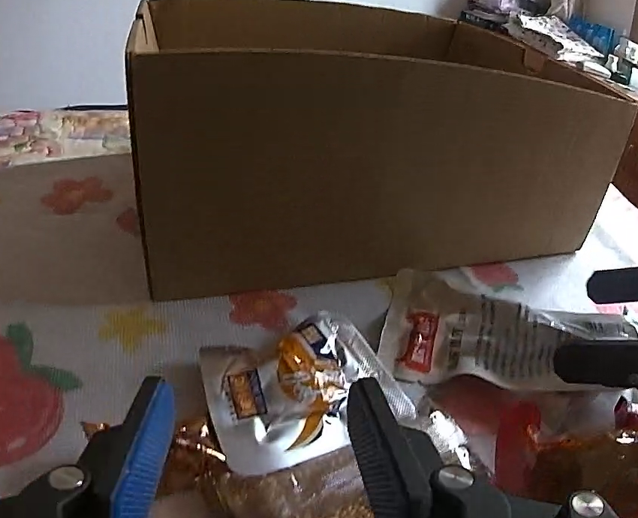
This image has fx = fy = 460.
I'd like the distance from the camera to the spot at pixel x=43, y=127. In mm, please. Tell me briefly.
It's roughly 914 millimetres from the lens.
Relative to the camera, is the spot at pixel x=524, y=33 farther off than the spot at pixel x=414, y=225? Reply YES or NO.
YES
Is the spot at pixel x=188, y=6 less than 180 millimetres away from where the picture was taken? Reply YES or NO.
NO
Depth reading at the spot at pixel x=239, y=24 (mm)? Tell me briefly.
It's about 348 millimetres away.
